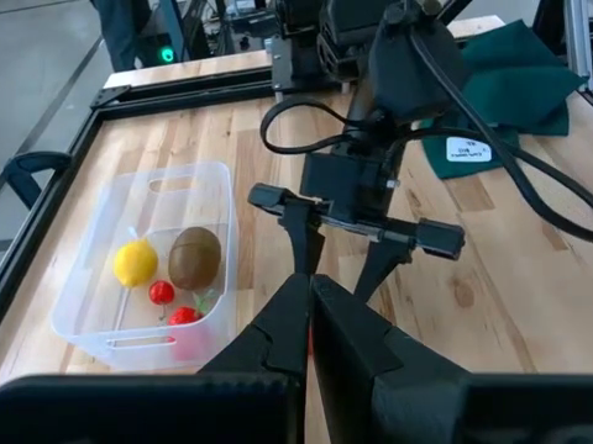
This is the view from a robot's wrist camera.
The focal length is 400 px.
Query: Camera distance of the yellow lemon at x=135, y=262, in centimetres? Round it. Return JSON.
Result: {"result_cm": 42}
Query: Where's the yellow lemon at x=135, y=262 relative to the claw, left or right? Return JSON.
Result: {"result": "left"}
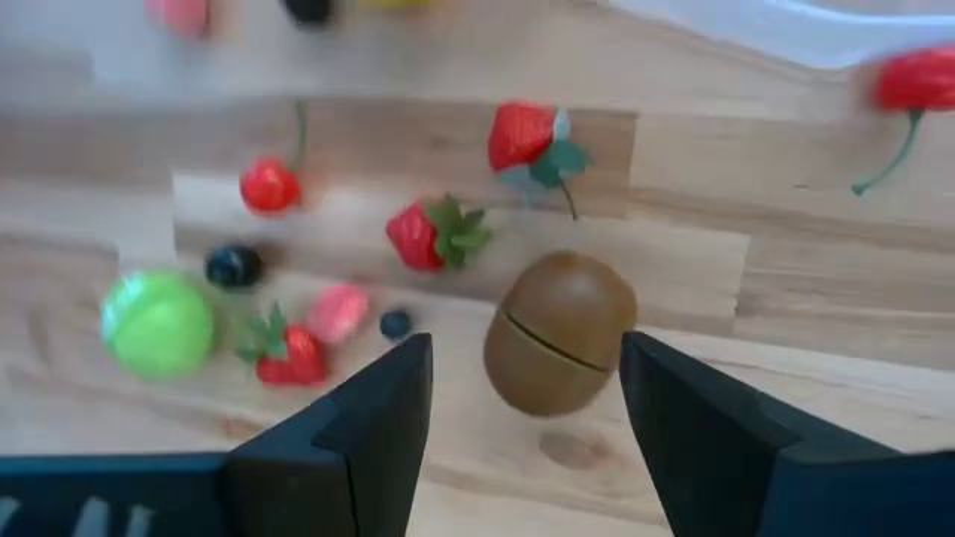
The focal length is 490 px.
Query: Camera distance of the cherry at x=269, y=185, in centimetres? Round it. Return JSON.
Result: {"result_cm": 22}
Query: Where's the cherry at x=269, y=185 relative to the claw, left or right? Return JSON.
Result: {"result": "left"}
